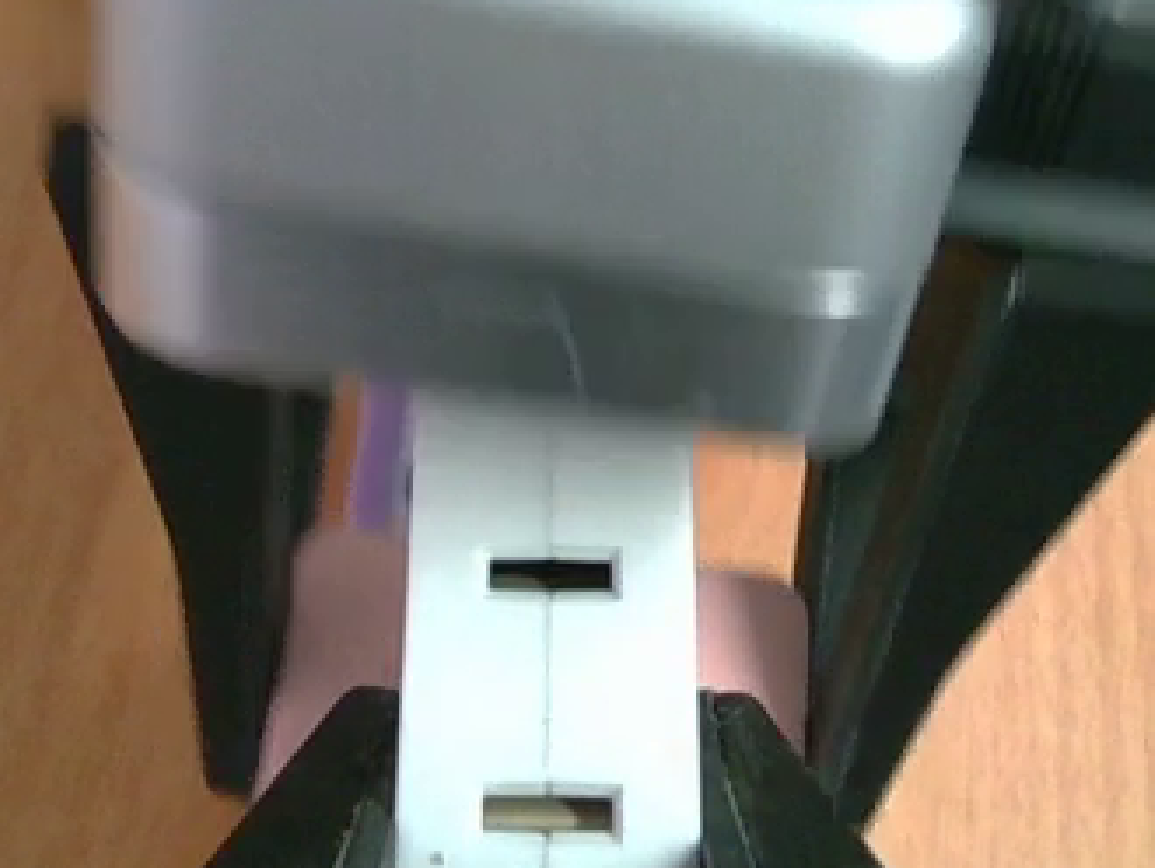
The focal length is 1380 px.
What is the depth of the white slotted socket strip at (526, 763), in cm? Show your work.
Real size ≈ 1.6 cm
Edges: (400, 763), (698, 763)
Apparent size = 698 - 400 = 298 px
Distance from the camera = focal length × real size / apparent size = 1380 × 1.6 / 298 = 7.4 cm
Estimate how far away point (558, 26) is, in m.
0.058
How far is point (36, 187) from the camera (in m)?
0.269
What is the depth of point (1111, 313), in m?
0.113
